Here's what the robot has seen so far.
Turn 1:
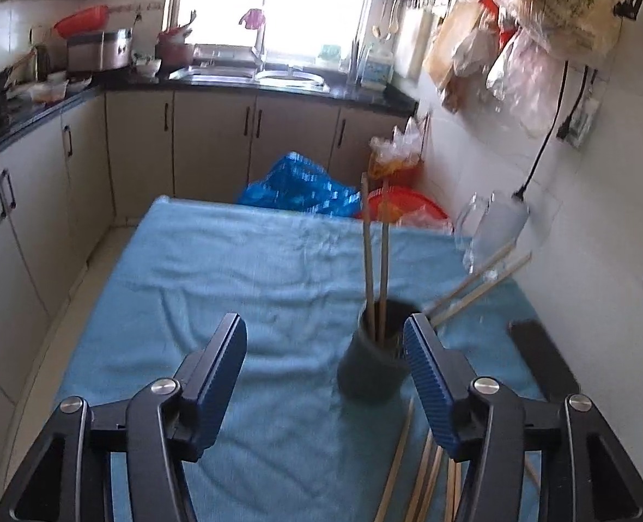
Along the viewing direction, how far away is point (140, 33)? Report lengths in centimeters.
Roughly 138.0 centimeters.
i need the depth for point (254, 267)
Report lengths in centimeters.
Maybe 49.7 centimeters.
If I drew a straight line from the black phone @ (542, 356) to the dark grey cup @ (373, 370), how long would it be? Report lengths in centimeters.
Around 32.5 centimeters.
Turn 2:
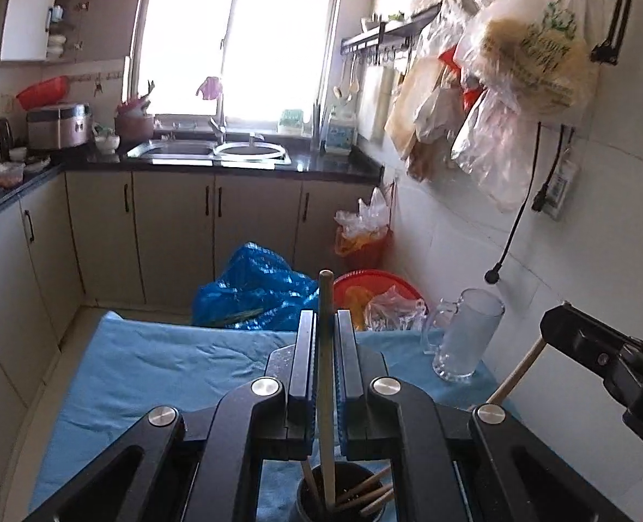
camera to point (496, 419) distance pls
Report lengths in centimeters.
About 6.3 centimeters.
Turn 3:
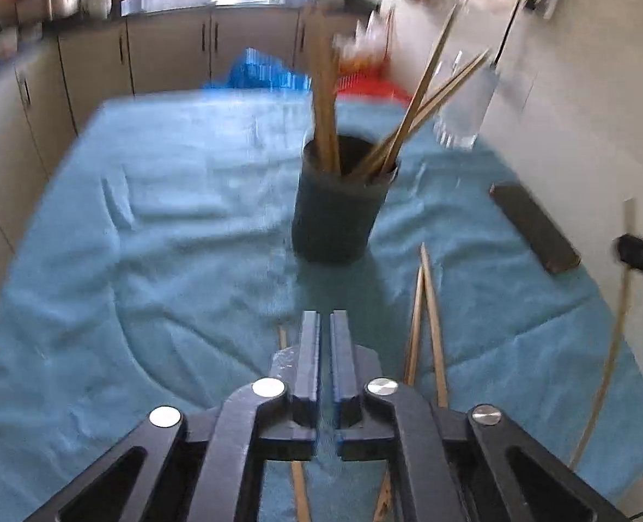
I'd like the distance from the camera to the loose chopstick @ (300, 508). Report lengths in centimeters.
I'd estimate 17.5 centimeters.
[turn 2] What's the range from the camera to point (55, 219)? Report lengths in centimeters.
Its depth is about 110.1 centimeters.
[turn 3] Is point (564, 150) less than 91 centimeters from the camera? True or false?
True.
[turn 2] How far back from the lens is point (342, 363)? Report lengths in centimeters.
The camera is 9.4 centimeters from point (342, 363).
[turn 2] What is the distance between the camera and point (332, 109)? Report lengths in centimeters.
Somewhere near 163.7 centimeters.
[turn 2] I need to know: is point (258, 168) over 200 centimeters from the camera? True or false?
False.
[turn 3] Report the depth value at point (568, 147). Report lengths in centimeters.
Estimated at 48.2 centimeters.
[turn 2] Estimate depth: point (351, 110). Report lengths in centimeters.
I'd estimate 163.9 centimeters.
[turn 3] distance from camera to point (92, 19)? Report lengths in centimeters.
Looks like 91.4 centimeters.
